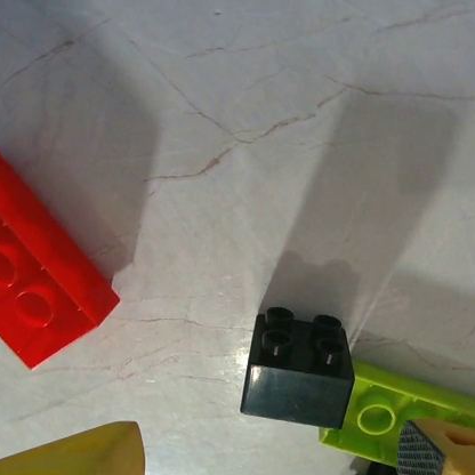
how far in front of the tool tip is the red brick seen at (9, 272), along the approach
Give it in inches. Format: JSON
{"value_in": 2.2}
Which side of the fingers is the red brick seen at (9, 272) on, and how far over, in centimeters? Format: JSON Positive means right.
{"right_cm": -8.0}
